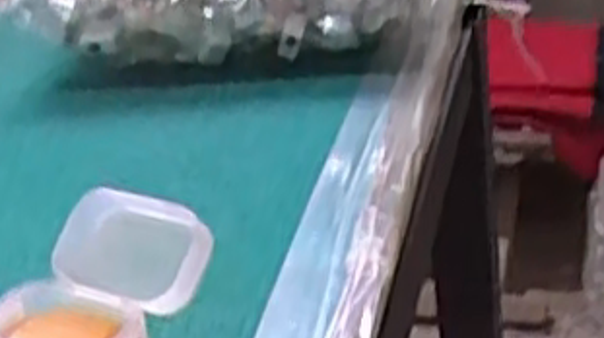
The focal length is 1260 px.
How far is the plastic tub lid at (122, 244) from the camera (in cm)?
51.3
